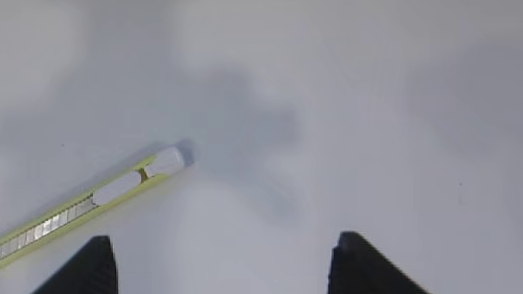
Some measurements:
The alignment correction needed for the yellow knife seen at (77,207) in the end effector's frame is 7.5 centimeters left and 7.5 centimeters down.
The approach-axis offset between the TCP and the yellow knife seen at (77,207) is 14.0 centimeters.
